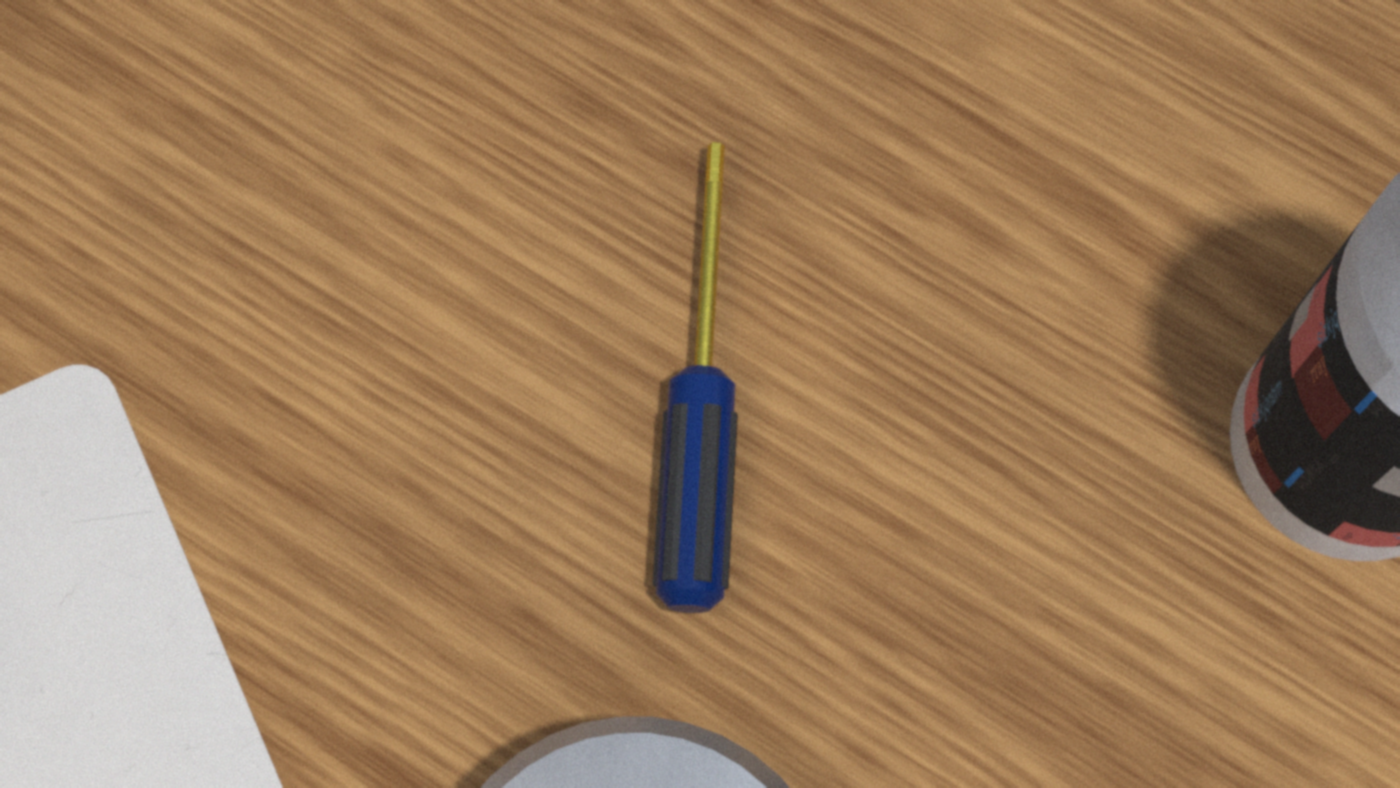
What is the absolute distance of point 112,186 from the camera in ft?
1.761

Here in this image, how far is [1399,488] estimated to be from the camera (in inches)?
17.59

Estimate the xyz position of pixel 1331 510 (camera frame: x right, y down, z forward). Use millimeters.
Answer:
(135, 25, 477)

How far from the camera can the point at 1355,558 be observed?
0.503 m

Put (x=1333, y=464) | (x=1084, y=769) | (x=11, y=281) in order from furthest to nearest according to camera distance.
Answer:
1. (x=11, y=281)
2. (x=1084, y=769)
3. (x=1333, y=464)

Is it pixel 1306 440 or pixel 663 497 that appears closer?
pixel 1306 440

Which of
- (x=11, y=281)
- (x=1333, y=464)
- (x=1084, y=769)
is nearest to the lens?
(x=1333, y=464)

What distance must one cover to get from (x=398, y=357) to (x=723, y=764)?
0.130 metres

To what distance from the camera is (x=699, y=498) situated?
1.627 feet

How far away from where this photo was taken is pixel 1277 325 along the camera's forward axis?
0.522 m

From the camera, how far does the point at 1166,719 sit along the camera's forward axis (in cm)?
49.6

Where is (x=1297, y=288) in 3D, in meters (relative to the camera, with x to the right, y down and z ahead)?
(0.140, -0.025, 0.524)

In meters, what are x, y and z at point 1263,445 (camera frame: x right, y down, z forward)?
(0.123, 0.011, 0.486)

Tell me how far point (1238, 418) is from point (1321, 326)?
7.5cm

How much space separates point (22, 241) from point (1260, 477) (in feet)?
0.965

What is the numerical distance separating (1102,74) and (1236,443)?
0.098 meters

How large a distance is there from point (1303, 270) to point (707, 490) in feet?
0.499

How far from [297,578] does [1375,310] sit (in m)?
0.245

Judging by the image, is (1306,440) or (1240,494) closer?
(1306,440)

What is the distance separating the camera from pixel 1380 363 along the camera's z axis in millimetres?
407

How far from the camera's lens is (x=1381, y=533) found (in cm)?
47.9

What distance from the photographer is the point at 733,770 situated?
1.509 feet

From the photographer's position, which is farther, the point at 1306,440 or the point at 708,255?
the point at 708,255
